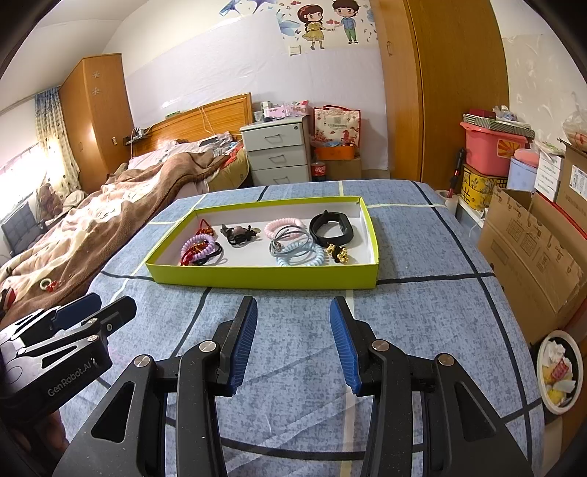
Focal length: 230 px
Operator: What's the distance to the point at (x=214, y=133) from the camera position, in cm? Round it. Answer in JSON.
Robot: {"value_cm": 163}
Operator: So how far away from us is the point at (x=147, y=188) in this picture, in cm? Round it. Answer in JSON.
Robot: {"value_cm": 100}
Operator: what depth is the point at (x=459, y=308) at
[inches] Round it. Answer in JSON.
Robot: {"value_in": 7}
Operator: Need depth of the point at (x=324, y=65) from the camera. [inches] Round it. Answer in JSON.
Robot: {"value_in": 51}
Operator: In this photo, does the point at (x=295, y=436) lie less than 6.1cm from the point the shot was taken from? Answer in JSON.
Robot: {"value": false}
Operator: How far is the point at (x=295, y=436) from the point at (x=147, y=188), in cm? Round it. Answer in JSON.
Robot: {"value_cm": 126}
